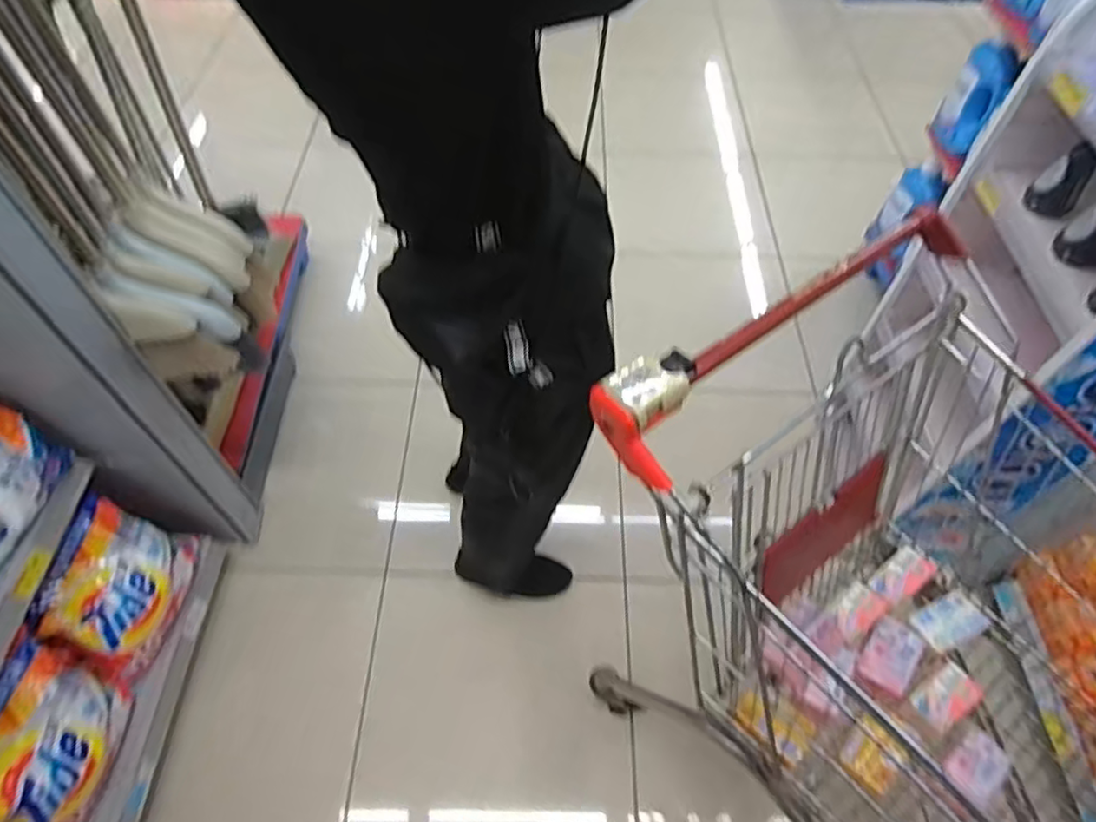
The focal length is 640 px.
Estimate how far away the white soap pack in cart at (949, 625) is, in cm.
99.9
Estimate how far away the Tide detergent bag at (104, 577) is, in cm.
129.3
